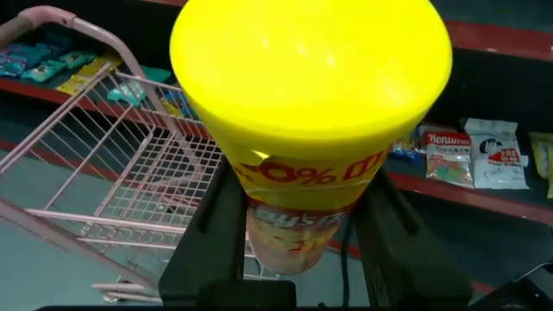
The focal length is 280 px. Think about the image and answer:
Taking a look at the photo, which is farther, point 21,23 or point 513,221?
point 513,221

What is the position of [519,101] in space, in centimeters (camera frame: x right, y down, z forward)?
(73.2, -18.2, 84.3)

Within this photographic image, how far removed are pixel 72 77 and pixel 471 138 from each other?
1.353 m

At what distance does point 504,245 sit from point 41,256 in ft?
5.948

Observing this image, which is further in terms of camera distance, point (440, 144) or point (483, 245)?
point (483, 245)

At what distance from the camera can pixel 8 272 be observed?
1076mm

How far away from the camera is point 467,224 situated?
111.1cm

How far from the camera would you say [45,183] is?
1.355 m

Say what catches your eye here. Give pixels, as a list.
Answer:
- can [298,233]

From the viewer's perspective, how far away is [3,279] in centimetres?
106.3

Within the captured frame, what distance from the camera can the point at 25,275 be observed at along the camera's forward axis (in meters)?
1.069

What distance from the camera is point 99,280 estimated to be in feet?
3.451

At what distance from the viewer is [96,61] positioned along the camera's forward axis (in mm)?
1071

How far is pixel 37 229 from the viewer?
1.460ft

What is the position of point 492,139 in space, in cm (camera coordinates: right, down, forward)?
(61.8, -6.3, 79.9)

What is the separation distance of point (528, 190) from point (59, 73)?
1.575 metres

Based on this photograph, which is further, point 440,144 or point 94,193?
point 94,193

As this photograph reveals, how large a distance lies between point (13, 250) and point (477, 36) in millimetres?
1643
